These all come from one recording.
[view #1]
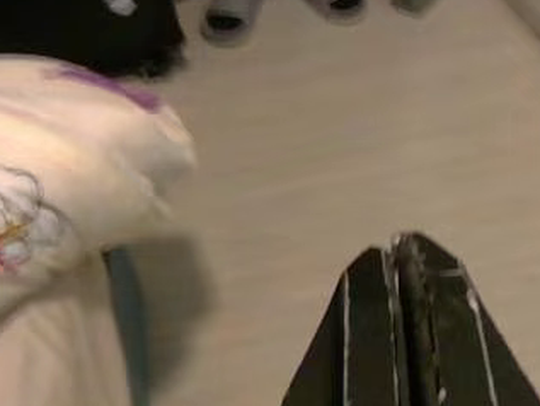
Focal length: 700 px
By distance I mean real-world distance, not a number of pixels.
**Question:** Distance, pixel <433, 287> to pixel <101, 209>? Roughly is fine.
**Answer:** 51cm

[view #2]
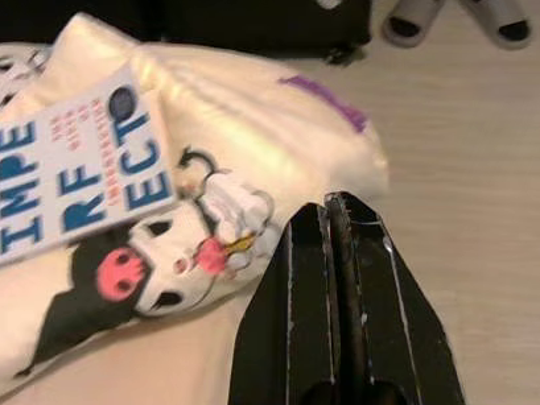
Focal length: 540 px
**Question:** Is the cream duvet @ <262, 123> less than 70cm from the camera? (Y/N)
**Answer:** Y

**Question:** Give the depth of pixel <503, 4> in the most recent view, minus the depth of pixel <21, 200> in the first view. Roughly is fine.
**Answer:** 71cm

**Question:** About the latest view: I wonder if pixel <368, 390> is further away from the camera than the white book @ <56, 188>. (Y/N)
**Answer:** N

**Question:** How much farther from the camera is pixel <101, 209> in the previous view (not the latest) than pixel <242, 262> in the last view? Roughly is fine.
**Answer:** 13cm

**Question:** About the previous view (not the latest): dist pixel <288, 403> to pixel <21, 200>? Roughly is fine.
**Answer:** 49cm

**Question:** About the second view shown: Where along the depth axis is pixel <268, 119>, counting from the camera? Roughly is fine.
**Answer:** 50cm

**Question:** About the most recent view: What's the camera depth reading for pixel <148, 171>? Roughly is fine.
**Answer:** 46cm

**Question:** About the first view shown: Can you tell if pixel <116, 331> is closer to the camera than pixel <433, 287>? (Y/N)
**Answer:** N

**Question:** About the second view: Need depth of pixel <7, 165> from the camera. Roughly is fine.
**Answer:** 49cm

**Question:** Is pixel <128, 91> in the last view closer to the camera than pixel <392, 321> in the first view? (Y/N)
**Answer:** N

